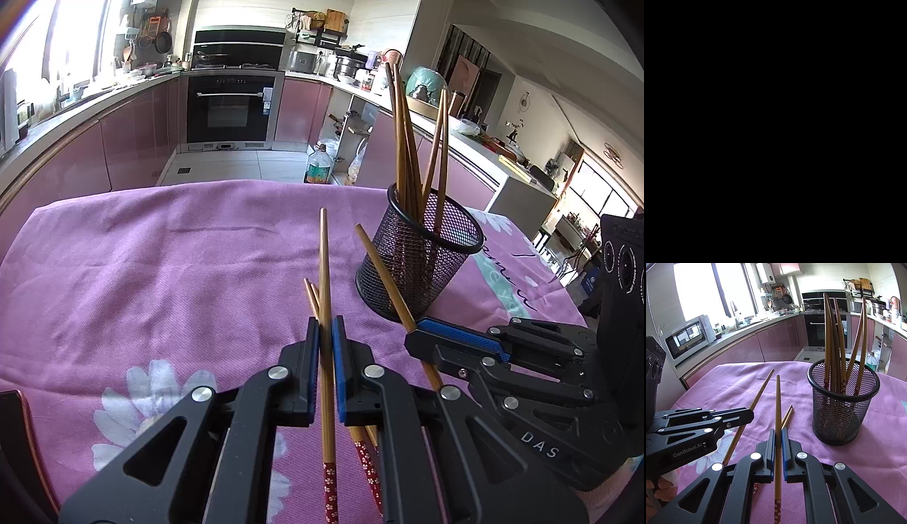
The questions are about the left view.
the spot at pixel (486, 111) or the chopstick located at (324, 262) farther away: the spot at pixel (486, 111)
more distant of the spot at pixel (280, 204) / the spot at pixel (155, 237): the spot at pixel (280, 204)
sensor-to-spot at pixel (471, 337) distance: 11 cm
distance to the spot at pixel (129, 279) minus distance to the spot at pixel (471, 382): 8 cm
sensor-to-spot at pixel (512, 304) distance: 27 cm
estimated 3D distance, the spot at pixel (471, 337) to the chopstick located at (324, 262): 10 cm
